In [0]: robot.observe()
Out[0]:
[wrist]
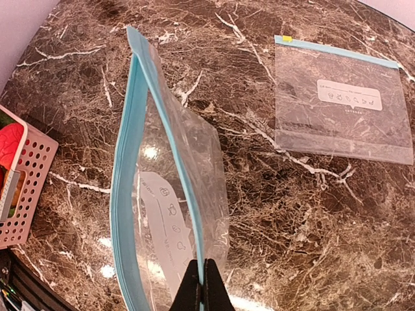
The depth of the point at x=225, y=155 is 27 centimeters.
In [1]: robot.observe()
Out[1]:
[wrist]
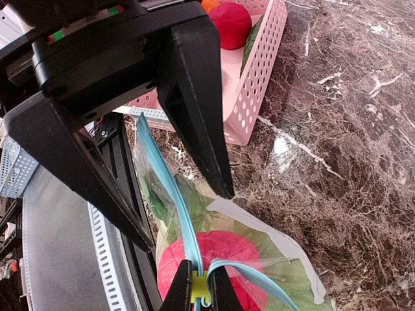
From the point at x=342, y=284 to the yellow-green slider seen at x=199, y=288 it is 18 centimeters.
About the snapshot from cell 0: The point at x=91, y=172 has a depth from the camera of 29 centimeters.
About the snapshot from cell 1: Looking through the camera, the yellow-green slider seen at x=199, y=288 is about 8 centimeters away.
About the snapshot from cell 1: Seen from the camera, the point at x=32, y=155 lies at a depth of 6 centimeters.
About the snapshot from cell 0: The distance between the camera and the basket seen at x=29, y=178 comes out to 26 centimeters.
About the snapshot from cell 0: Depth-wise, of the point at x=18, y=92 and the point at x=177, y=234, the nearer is the point at x=177, y=234.
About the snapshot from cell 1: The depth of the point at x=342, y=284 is 16 centimeters.
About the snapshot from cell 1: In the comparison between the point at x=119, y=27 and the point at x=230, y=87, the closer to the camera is the point at x=119, y=27.
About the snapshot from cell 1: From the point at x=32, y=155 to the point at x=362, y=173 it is 27 centimeters.
